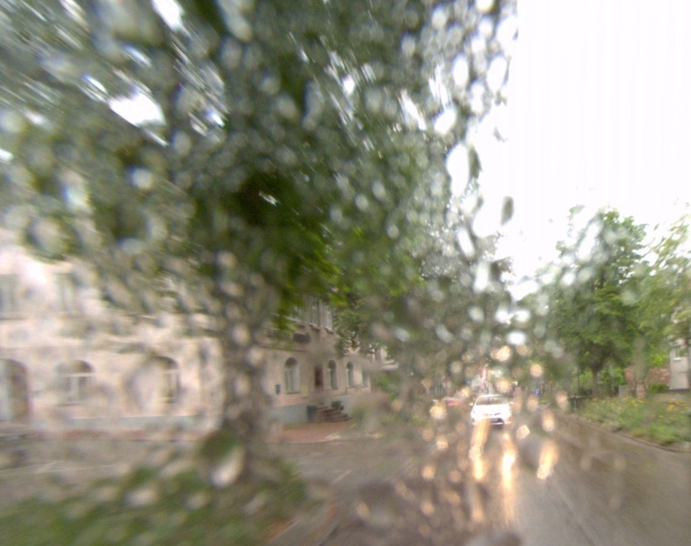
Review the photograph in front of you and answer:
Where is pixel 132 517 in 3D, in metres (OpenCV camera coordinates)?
(-2.32, 2.75, 6.14)

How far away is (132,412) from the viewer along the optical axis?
21584mm

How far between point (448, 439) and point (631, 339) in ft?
45.0

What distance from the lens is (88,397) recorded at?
2248 centimetres

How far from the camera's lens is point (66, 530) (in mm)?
5121

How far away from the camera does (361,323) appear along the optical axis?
22152 millimetres

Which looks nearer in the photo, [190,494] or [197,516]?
[197,516]

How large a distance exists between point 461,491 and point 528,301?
34699 millimetres

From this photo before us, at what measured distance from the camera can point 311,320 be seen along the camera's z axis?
27.9 m

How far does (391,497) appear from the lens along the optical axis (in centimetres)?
783

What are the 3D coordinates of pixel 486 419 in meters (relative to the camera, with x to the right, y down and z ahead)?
(5.66, 5.78, 19.66)

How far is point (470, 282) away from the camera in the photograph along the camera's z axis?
22.7m

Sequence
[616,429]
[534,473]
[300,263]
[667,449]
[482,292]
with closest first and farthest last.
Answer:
1. [300,263]
2. [534,473]
3. [667,449]
4. [616,429]
5. [482,292]

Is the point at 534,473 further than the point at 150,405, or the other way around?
the point at 150,405

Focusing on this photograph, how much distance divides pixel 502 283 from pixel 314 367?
10691mm

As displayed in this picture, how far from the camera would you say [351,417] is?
2824 cm

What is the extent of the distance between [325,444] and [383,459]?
4.78 m

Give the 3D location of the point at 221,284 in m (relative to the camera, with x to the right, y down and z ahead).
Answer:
(-1.37, 0.19, 6.91)

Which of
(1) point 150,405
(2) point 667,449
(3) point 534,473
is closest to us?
(3) point 534,473

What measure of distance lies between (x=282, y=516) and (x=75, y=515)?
2.25 meters

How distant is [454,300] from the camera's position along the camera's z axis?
23.2 metres

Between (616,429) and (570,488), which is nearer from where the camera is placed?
(570,488)

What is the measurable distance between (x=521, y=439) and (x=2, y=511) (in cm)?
1295
